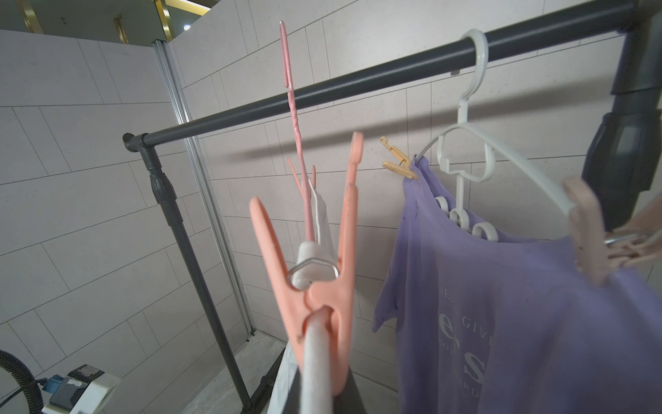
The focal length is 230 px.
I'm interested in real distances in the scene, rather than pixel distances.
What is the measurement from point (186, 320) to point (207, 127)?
2.259ft

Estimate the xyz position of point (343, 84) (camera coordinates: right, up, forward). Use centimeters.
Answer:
(2.1, 11.7, 21.5)

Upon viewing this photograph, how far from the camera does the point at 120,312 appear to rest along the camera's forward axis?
62.8cm

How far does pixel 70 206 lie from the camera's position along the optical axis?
542 mm

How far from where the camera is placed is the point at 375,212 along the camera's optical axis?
491 mm

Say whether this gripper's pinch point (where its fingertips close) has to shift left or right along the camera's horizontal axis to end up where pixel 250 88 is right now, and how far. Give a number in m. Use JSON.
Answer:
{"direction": "left", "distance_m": 0.164}

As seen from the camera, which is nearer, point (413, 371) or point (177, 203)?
point (413, 371)

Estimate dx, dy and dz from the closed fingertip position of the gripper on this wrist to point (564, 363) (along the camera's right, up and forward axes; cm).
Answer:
(12.6, -1.9, 2.4)

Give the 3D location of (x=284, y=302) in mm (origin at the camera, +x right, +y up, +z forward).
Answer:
(-13, -29, 85)

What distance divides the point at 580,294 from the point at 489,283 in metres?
0.066

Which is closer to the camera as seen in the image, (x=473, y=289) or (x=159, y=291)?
(x=473, y=289)

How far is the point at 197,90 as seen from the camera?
632 mm

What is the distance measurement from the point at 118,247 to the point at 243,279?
394 mm

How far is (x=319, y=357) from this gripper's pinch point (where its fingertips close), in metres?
0.028

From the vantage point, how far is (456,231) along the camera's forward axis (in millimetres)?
221

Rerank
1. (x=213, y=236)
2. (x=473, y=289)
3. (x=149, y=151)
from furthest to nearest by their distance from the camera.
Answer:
(x=213, y=236)
(x=149, y=151)
(x=473, y=289)

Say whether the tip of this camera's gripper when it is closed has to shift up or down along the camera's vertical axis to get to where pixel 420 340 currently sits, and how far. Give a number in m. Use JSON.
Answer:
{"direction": "down", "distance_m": 0.141}

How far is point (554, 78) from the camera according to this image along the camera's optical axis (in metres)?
0.288

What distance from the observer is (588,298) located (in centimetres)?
11.3

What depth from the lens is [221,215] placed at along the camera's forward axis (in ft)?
2.672

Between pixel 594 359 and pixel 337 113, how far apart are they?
0.437 metres

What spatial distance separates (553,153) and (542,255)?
10.92 inches

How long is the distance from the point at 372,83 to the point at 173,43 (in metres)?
0.673

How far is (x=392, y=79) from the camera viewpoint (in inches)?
7.77

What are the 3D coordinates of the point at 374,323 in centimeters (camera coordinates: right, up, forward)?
(10.8, -19.5, 46.3)

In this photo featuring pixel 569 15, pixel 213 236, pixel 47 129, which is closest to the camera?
pixel 569 15

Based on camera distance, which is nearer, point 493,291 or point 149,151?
point 493,291
